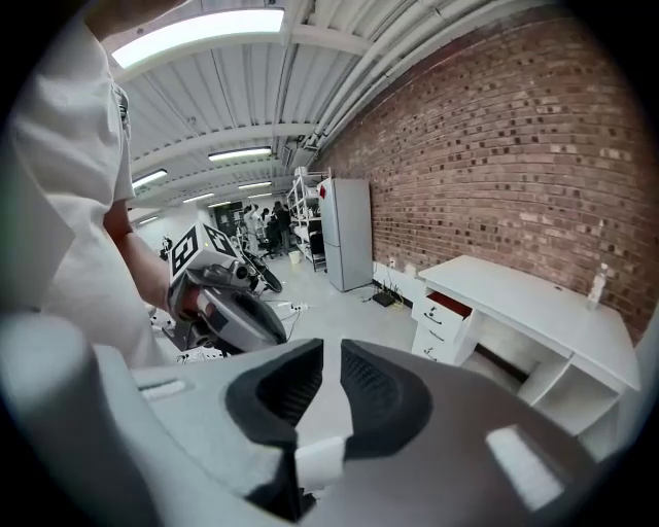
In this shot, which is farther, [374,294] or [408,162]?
[374,294]

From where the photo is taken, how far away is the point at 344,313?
5.950ft

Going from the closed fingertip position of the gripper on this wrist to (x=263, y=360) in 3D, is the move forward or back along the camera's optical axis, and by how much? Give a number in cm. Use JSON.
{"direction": "back", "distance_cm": 3.5}

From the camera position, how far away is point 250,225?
4.071m

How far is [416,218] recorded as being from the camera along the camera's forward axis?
1471mm

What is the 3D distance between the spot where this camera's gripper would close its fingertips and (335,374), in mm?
1265

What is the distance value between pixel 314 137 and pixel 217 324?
3.383 metres

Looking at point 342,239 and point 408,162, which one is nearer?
point 408,162

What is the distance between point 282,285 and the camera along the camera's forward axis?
2724 mm

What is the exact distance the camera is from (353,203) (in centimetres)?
196.4

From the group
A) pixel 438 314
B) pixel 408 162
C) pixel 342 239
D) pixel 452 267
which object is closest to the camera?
pixel 438 314

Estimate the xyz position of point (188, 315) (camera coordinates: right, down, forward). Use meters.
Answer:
(-0.167, 0.063, 0.143)

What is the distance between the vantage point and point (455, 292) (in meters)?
0.655

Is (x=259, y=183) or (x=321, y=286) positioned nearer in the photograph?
(x=321, y=286)

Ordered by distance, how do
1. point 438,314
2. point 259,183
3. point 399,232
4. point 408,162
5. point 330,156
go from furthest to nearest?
1. point 259,183
2. point 330,156
3. point 399,232
4. point 408,162
5. point 438,314

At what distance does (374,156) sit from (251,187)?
4.803 m

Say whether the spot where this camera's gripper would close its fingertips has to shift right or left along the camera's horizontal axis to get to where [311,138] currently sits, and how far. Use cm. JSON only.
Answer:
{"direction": "left", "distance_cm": 32.7}

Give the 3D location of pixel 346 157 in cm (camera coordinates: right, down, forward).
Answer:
(31.5, -186.0, 245.0)

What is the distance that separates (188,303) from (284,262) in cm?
397.5

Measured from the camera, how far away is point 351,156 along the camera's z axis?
7.538 feet

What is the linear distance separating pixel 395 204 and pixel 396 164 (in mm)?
467

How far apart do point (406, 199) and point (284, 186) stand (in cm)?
501.0

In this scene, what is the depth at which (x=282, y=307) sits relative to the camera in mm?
2052

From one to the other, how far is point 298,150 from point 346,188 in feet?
7.783

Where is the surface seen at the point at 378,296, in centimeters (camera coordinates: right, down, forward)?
(67.3, 46.6, 202.9)

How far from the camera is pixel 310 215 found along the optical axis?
3.284m

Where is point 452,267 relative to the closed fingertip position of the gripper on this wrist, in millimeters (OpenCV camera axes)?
(846, -23, 786)
